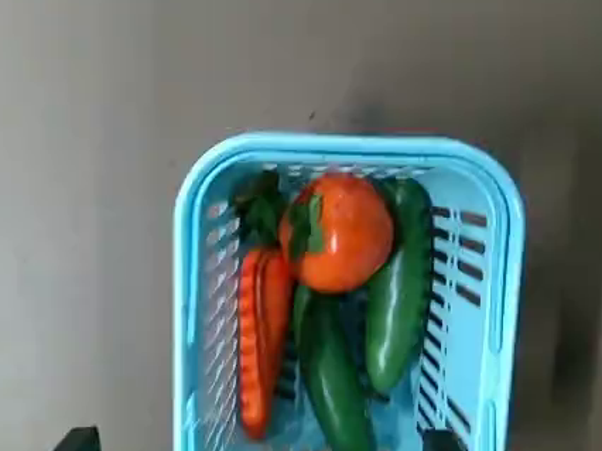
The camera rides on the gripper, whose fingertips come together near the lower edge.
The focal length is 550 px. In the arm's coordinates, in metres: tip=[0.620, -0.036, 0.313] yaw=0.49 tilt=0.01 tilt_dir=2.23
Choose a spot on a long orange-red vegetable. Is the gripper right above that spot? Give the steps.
Long orange-red vegetable: pixel (262, 325)
Where the gripper would land: (286, 277)
Offset right in the image ≈ -0.020 m
Offset up in the image ≈ -0.039 m
Image right, in the arm's axes = (cos(yaw), sin(yaw)) = (cos(0.49), sin(0.49)) = (0.882, 0.471)
Image up, in the arm's axes = (-sin(yaw), cos(yaw)) = (-0.471, 0.882)
Move = offset right × image right + offset up × image up = -0.020 × (0.882, 0.471) + (-0.039) × (-0.471, 0.882) = (0.001, -0.044) m
Target = tip + move = (0.620, -0.036) + (0.001, -0.044) = (0.621, -0.080) m
Length of the move = √(0.001² + (-0.044)²) = 0.044 m
Lined up (within 0.02 m)? 0.044 ≥ 0.02, so no
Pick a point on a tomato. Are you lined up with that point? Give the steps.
Tomato: pixel (339, 232)
Where the gripper would land: (286, 277)
Offset right in the image ≈ 0.038 m
Offset up in the image ≈ 0.037 m
Image right, in the arm's axes = (cos(yaw), sin(yaw)) = (cos(0.49), sin(0.49)) = (0.882, 0.471)
Image up, in the arm's axes = (-sin(yaw), cos(yaw)) = (-0.471, 0.882)
Move = offset right × image right + offset up × image up = 0.038 × (0.882, 0.471) + 0.037 × (-0.471, 0.882) = (0.016, 0.051) m
Target = tip + move = (0.620, -0.036) + (0.016, 0.051) = (0.636, 0.015) m
Length of the move = √(0.016² + 0.051²) = 0.053 m
Lined up (within 0.02 m)? 0.053 ≥ 0.02, so no
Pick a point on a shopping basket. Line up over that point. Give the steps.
Shopping basket: pixel (492, 325)
Where the gripper would land: (286, 277)
Offset right in the image ≈ 0.126 m
Offset up in the image ≈ -0.015 m
Image right, in the arm's axes = (cos(yaw), sin(yaw)) = (cos(0.49), sin(0.49)) = (0.882, 0.471)
Image up, in the arm's axes = (-sin(yaw), cos(yaw)) = (-0.471, 0.882)
Move = offset right × image right + offset up × image up = 0.126 × (0.882, 0.471) + (-0.015) × (-0.471, 0.882) = (0.118, 0.046) m
Target = tip + move = (0.620, -0.036) + (0.118, 0.046) = (0.738, 0.010) m
Length of the move = √(0.118² + 0.046²) = 0.127 m
Lined up to begin with (within 0.02 m)? 0.127 ≥ 0.02, so no
